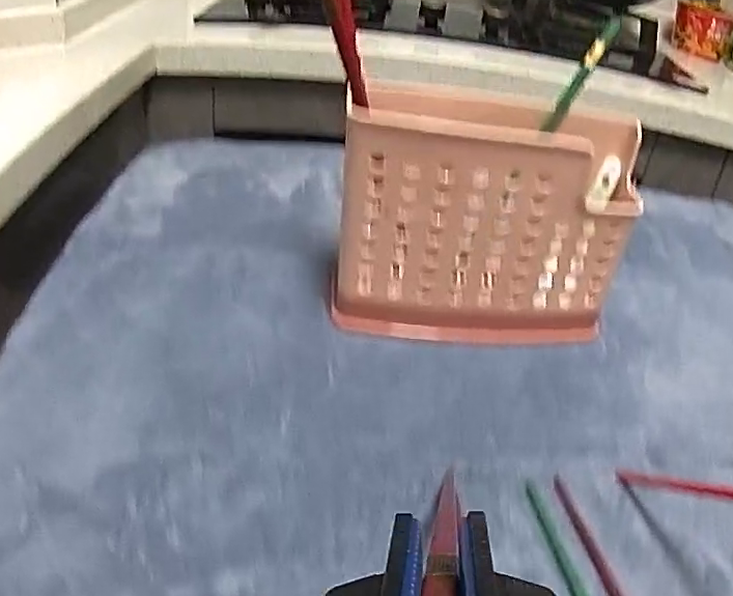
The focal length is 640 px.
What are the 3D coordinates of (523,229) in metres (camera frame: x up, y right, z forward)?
(0.041, 0.092, 0.368)

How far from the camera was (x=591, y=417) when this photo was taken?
37.0cm

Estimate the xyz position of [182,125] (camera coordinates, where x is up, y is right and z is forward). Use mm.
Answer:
(235, -250, 819)

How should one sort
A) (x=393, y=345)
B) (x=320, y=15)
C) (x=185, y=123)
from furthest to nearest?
(x=320, y=15), (x=185, y=123), (x=393, y=345)

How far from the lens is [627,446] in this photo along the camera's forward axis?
0.352 meters

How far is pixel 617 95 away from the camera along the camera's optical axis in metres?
0.757

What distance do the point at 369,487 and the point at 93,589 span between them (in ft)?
0.496

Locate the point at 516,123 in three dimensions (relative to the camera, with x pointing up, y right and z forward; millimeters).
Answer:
(113, 94, 391)

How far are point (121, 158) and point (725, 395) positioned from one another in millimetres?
686

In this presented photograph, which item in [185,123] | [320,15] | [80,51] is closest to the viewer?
[80,51]

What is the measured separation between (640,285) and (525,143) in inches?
8.79

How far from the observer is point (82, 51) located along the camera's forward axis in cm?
70.9

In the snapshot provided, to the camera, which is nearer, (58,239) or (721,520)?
(721,520)

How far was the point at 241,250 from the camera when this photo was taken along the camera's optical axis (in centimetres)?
48.0

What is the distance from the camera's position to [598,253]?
386 millimetres

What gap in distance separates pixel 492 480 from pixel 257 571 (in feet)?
0.441

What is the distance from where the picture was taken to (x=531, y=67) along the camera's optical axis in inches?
30.64

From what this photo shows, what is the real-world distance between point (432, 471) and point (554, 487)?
0.223 ft

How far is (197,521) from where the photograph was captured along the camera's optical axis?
29.6 centimetres

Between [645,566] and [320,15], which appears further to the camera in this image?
[320,15]

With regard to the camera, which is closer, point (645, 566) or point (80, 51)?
point (645, 566)

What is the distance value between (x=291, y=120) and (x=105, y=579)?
2.160 feet

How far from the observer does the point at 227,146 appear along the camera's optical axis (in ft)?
2.033
